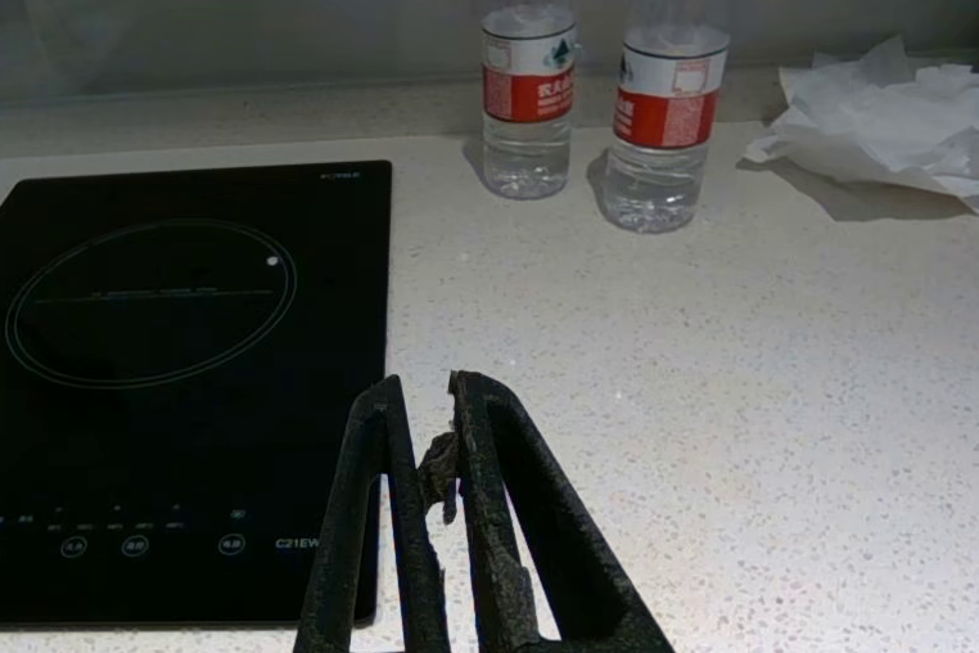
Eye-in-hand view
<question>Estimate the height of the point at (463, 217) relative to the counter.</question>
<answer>Approx. 0 mm.</answer>
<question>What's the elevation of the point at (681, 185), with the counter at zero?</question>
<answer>Approx. 33 mm.</answer>
